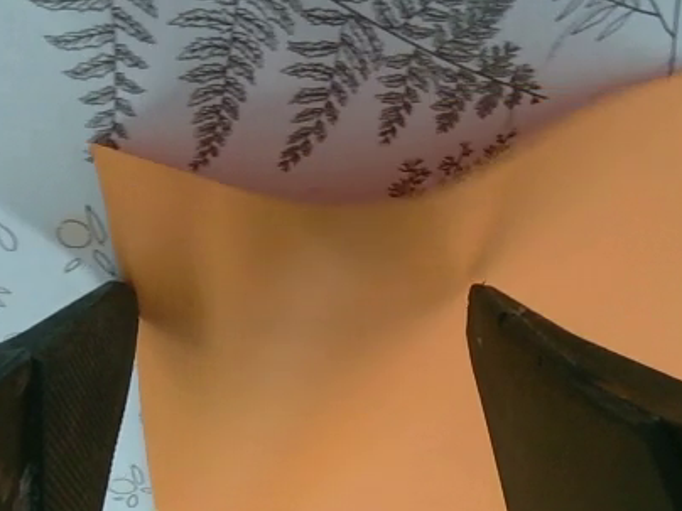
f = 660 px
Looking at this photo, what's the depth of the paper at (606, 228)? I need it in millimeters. 162 millimeters.
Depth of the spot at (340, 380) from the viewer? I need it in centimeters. 17.8 centimeters.
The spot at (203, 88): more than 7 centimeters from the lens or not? Yes.
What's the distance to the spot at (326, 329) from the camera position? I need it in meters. 0.165 meters.
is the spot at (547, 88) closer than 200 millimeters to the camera Yes.
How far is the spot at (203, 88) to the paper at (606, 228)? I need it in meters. 0.101 meters.
